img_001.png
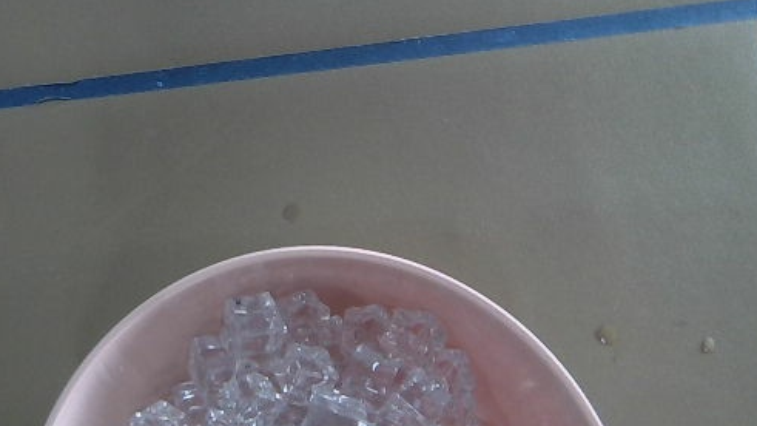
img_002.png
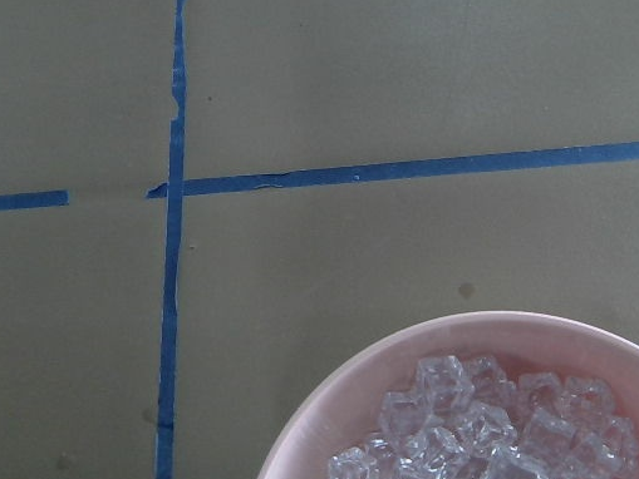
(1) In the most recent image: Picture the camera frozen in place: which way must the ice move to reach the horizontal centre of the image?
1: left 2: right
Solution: 1: left
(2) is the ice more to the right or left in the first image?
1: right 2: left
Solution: 2: left
